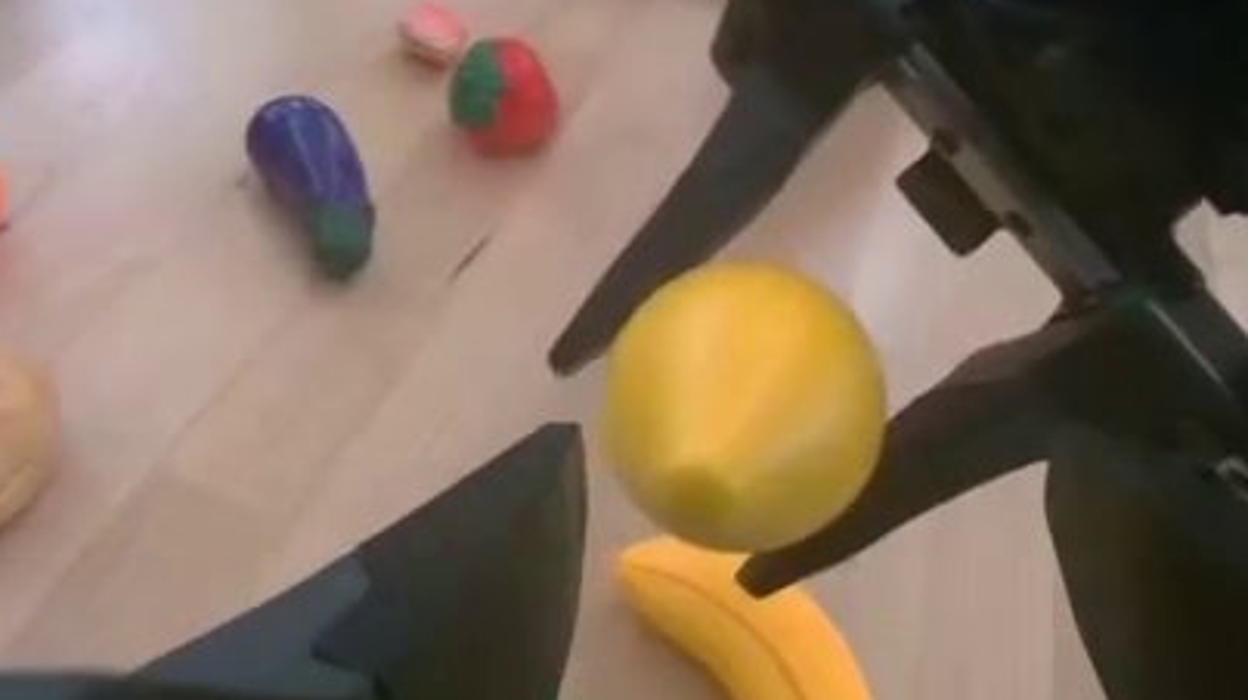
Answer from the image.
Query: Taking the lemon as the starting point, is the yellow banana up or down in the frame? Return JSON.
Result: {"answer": "down"}
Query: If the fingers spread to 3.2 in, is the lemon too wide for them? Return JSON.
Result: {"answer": false}
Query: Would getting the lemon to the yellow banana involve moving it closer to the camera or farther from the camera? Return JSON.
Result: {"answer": "farther"}
